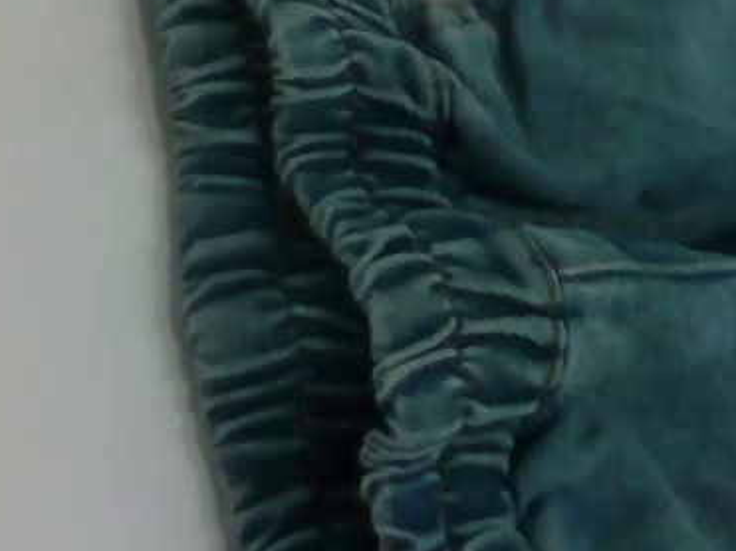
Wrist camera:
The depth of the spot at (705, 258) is 10.9 in.
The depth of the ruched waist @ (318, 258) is 8.9 in.
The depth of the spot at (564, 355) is 9.1 in.
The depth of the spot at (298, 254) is 8.9 in.
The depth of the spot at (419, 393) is 8.2 in.
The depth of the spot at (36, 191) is 8.3 in.
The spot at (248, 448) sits 8.3 in from the camera.
